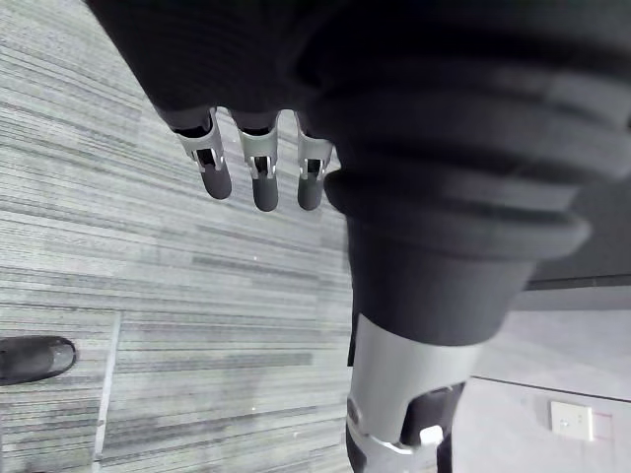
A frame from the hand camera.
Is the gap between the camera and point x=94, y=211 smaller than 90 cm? yes
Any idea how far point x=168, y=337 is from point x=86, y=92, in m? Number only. 0.492
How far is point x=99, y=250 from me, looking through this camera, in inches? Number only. 21.3
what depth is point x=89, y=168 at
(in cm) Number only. 54.4
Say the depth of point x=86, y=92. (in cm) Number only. 55.3
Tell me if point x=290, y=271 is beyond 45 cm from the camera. yes
